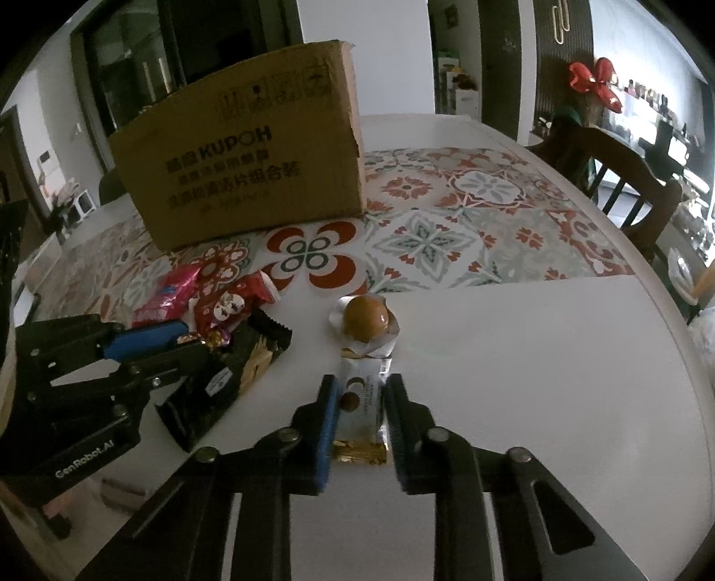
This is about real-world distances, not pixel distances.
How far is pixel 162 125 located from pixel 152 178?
55 mm

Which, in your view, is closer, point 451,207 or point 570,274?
point 570,274

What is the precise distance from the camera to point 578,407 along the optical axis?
10.5 cm

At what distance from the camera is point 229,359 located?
13.8 cm

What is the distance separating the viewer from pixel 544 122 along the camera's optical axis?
1.487 metres

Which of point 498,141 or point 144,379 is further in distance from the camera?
point 498,141

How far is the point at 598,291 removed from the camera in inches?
5.90

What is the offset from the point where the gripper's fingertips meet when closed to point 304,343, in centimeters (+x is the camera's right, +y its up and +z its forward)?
(-3.3, 1.7, 2.4)

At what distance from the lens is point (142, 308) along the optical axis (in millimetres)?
164

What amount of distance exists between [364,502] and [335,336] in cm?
8.9

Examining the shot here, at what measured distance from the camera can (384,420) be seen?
0.109 m

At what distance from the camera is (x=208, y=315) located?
0.504ft

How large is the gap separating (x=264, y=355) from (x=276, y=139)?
0.154 meters

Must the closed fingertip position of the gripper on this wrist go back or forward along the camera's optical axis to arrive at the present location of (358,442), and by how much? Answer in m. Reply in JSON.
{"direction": "back", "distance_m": 0.025}

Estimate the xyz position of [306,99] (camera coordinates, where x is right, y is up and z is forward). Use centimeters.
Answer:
(-3.9, 14.4, 14.8)

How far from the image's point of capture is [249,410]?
0.422 feet

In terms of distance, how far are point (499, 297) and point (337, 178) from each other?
14.8 cm

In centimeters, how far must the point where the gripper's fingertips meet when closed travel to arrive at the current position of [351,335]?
2.8

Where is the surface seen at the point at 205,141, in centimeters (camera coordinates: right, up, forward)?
(-12.3, 13.1, 16.2)

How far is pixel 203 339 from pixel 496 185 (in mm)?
310

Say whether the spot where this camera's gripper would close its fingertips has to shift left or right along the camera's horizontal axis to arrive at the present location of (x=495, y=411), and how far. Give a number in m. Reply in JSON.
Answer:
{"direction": "right", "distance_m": 0.063}

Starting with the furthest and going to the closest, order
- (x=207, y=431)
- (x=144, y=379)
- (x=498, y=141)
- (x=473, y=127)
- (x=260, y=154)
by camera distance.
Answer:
(x=473, y=127) → (x=498, y=141) → (x=260, y=154) → (x=207, y=431) → (x=144, y=379)

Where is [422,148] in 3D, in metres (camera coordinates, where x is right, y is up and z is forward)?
(0.088, 0.234, 0.349)

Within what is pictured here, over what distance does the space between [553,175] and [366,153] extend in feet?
0.882

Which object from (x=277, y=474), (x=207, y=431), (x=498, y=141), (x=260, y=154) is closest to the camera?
(x=277, y=474)

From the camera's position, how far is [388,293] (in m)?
0.171

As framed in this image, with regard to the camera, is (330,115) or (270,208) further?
(270,208)
